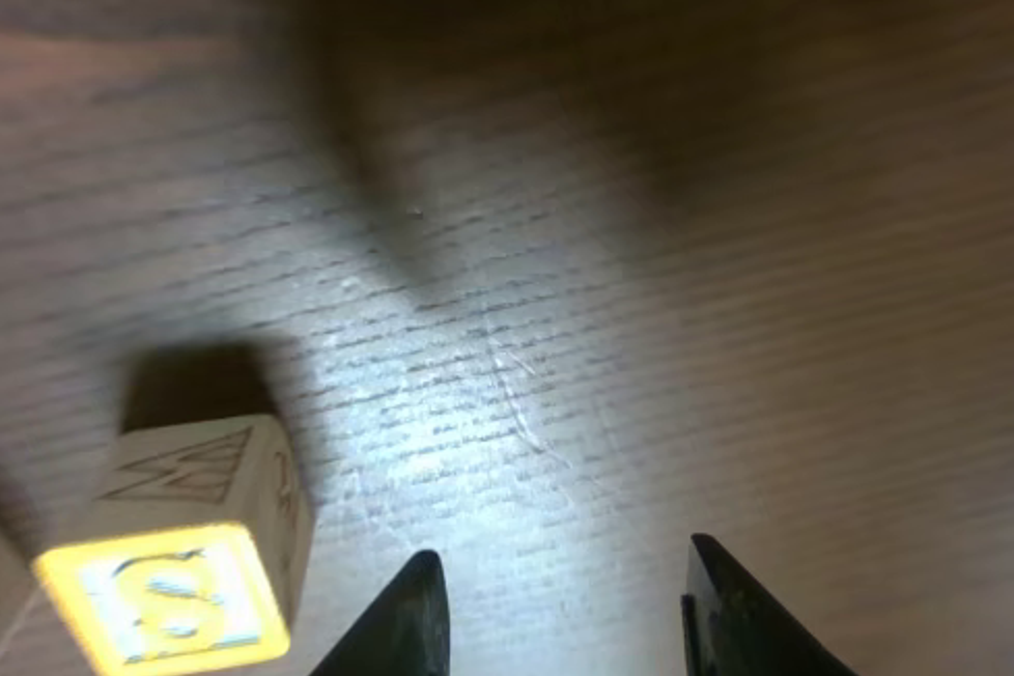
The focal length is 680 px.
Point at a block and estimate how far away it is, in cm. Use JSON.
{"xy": [171, 575], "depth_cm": 10.1}
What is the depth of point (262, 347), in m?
0.120
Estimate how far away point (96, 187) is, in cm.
10.3
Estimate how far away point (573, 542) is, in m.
0.153
